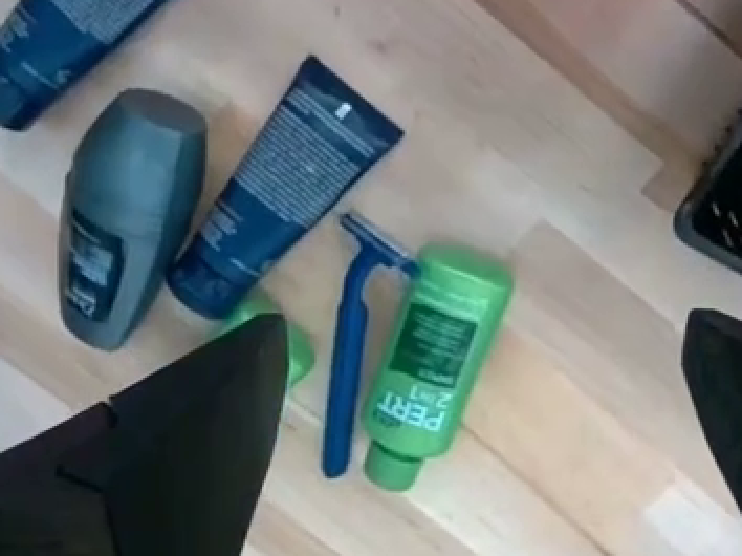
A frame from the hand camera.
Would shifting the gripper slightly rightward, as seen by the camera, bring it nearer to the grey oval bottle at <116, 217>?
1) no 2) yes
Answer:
1)
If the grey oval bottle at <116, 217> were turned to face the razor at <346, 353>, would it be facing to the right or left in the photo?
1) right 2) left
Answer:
1)
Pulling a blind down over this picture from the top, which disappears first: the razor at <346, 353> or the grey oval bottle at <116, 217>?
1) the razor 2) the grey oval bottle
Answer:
2)
